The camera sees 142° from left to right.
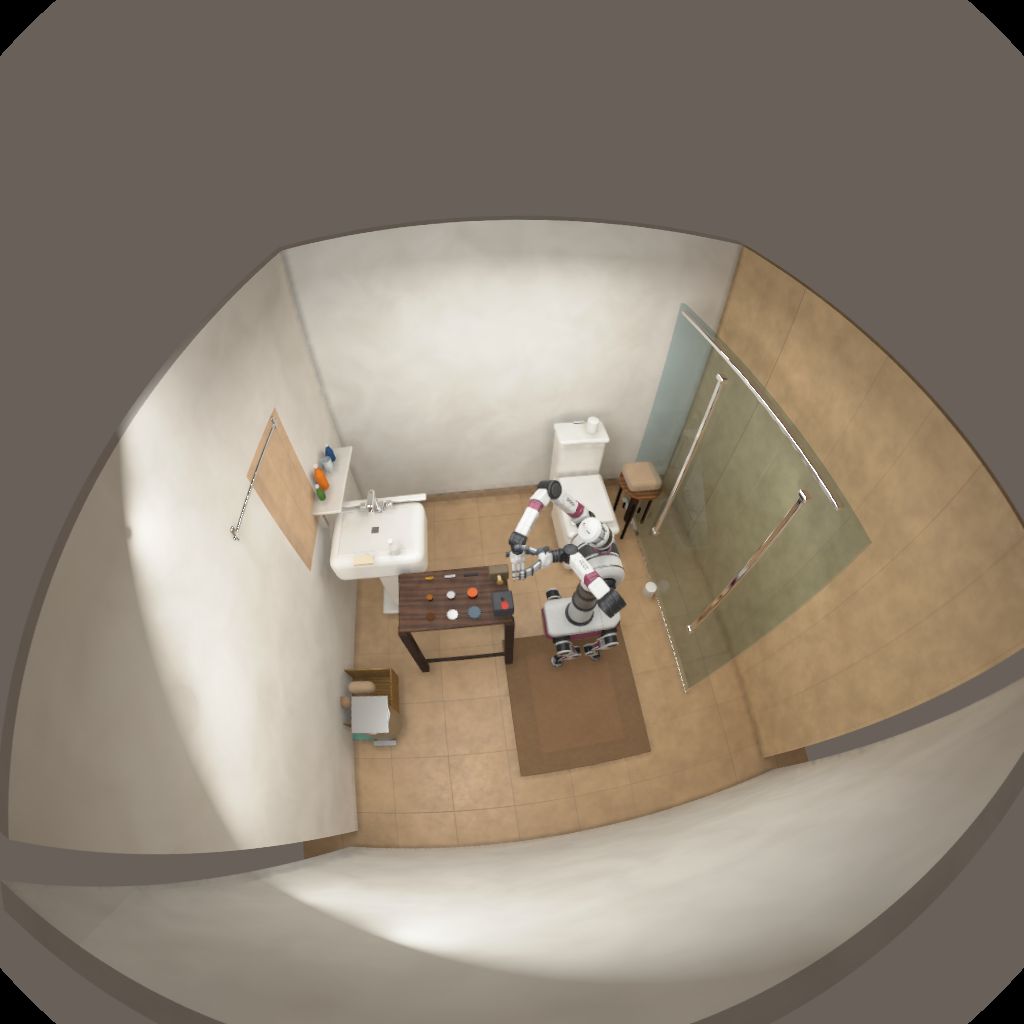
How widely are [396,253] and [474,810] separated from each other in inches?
144.57

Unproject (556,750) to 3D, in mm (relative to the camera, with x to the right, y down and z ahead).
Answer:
(316, 1694, 2591)

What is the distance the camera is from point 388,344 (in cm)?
263.3

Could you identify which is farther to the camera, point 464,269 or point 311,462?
point 311,462

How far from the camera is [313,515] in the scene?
2.54 m

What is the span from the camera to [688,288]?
2.51 metres

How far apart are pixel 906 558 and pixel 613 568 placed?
1558mm

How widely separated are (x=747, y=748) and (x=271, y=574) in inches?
138.36

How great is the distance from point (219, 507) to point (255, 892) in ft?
4.99

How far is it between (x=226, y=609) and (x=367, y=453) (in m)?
2.20

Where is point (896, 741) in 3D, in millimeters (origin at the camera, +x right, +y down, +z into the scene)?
(1942, 1159, 1200)

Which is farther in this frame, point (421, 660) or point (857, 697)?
point (421, 660)

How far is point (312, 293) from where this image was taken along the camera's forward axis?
7.254 ft

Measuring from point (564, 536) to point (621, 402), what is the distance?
4.038 ft

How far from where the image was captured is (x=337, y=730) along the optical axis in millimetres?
2342

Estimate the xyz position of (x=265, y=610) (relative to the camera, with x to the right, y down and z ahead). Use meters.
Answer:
(-1.211, 0.484, 1.744)

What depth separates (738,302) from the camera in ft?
8.02

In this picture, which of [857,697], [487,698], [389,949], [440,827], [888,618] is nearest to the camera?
[389,949]

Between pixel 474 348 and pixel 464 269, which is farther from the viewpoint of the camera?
pixel 474 348

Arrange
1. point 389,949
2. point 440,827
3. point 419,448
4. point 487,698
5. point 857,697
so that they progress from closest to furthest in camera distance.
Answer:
1. point 389,949
2. point 857,697
3. point 440,827
4. point 487,698
5. point 419,448

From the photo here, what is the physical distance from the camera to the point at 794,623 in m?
2.25

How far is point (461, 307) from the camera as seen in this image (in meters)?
2.50

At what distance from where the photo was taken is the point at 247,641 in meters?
1.52
